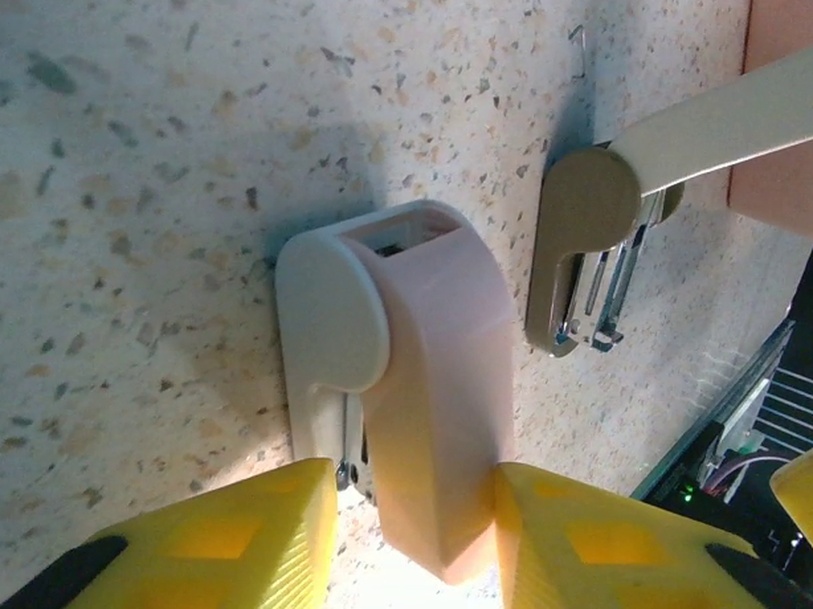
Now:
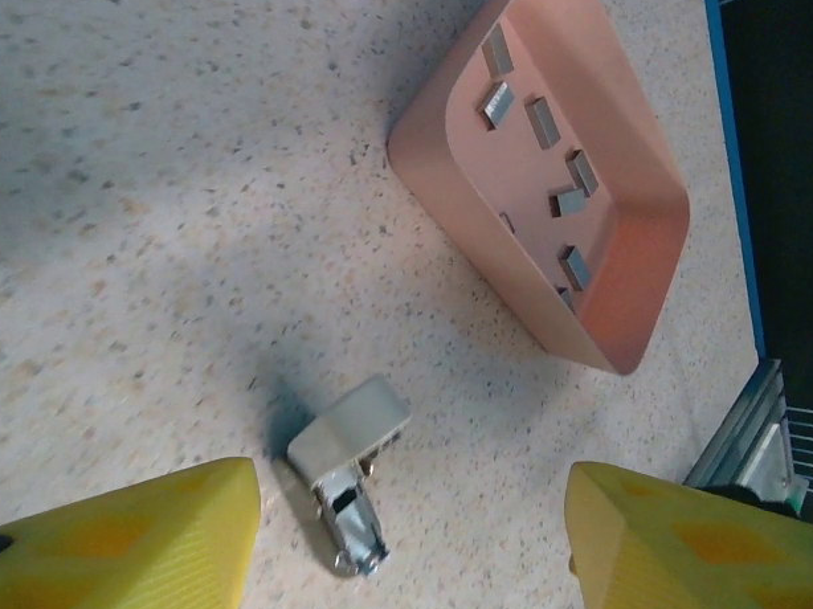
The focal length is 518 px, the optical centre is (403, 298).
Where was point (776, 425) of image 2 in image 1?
[766, 380]
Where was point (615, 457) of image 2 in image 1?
[702, 349]
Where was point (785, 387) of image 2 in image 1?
[786, 348]
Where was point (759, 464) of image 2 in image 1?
[744, 412]
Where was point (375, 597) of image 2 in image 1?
[538, 398]
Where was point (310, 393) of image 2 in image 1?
[603, 99]
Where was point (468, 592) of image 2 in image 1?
[586, 429]
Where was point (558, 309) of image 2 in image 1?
out of view
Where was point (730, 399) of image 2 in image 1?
[762, 340]
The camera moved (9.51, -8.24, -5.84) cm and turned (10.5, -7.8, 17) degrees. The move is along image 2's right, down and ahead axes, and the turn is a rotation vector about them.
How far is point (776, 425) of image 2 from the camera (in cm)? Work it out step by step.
Match in image 1: (766, 380)
Lens distortion: small
Without the rotation = (766, 380) rotated by (-10.5, 7.8, -17) degrees = (921, 355)
Shift in x = 921 − 776 = 145 px
Pixels from centre = 921 − 403 = 518 px
Depth = (focal length × move right − pixels from centre × move ahead) / shift = (518 × 9.51 − 518 × (-5.84)) / 145 = (4926.18 − (-3025.12)) / 145 = 7951.3 / 145 = 54.8 cm
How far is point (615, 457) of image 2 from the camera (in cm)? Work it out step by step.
Match in image 1: (702, 349)
Lens distortion: small
Without the rotation = (702, 349) rotated by (-10.5, 7.8, -17) degrees = (829, 343)
Shift in x = 829 − 615 = 214 px
Pixels from centre = 829 − 403 = 426 px
Depth = (focal length × move right − pixels from centre × move ahead) / shift = (518 × 9.51 − 426 × (-5.84)) / 214 = (4926.18 − (-2487.84)) / 214 = 7414.02 / 214 = 34.6 cm
